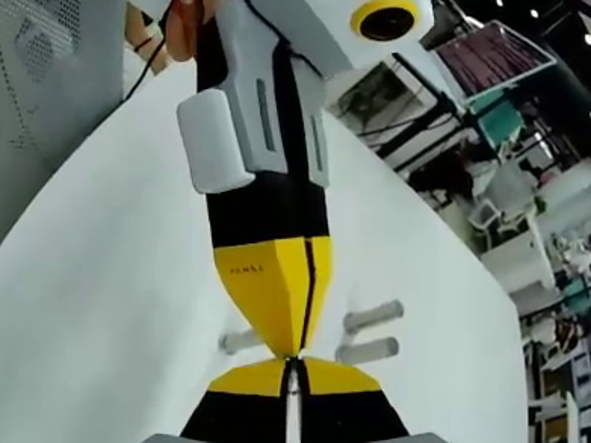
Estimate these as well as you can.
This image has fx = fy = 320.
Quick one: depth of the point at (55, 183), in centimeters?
20.1 cm

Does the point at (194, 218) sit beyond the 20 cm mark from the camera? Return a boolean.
true

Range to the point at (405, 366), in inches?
14.6 in

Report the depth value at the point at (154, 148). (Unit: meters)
0.280 m

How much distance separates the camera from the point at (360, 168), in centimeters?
52.6 cm

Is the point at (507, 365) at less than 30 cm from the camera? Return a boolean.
false

